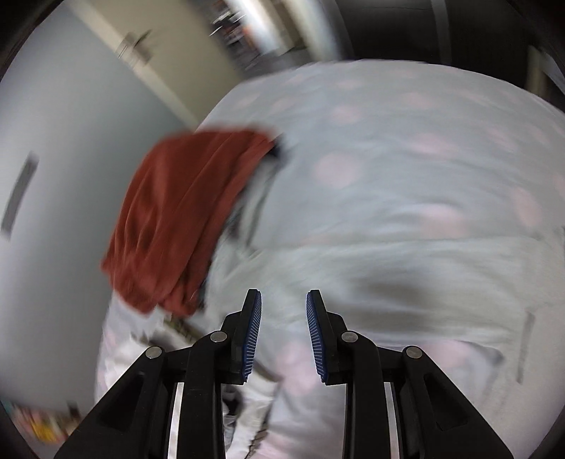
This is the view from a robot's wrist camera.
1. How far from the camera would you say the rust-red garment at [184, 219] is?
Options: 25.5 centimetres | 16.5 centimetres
25.5 centimetres
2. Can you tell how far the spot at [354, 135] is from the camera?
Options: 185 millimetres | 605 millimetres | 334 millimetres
334 millimetres
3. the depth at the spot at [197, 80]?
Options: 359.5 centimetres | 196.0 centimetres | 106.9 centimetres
106.9 centimetres
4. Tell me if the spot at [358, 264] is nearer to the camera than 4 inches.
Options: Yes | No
No
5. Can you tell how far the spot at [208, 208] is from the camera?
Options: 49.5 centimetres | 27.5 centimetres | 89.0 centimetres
27.5 centimetres
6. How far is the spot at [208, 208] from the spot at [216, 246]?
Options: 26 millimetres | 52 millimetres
52 millimetres
